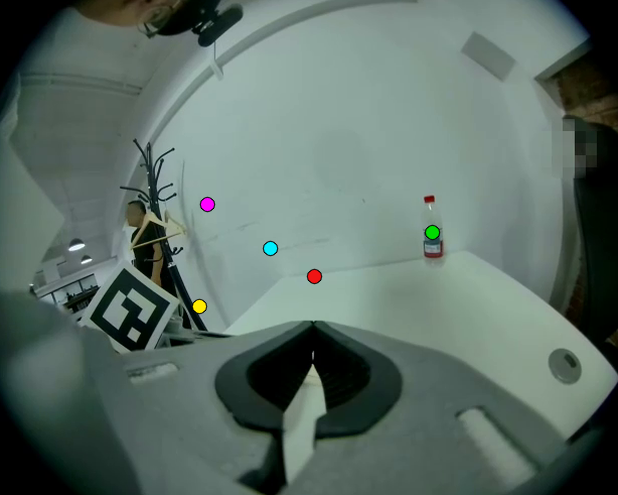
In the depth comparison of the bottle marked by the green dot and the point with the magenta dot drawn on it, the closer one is the bottle marked by the green dot.
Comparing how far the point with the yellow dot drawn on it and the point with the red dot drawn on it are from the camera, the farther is the point with the yellow dot drawn on it.
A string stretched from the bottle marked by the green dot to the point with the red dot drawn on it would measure 46.8 centimetres.
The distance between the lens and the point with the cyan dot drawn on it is 72.3 centimetres.
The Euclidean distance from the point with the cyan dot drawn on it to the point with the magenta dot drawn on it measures 51.3 centimetres.
